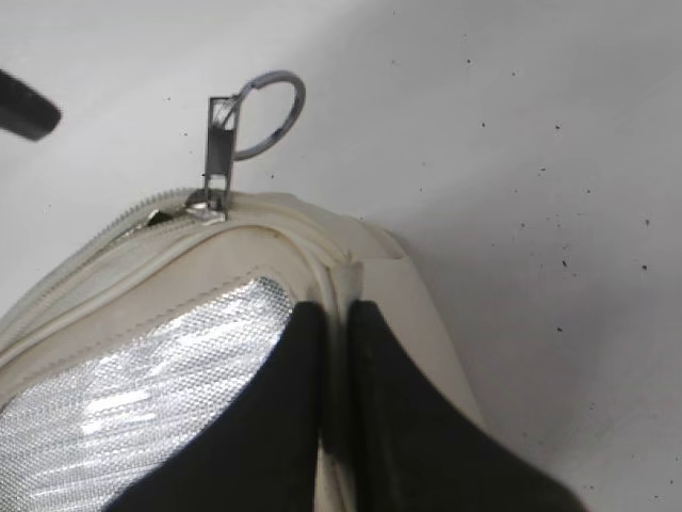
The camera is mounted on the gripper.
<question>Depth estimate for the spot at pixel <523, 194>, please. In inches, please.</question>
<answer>8.7 in</answer>
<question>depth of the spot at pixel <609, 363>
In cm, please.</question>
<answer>21.2 cm</answer>
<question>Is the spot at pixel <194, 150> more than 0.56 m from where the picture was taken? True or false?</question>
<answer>False</answer>
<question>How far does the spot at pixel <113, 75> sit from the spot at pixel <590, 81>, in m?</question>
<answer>0.232 m</answer>
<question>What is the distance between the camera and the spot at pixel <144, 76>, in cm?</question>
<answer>27.3 cm</answer>
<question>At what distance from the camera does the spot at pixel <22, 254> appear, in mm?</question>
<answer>294 mm</answer>
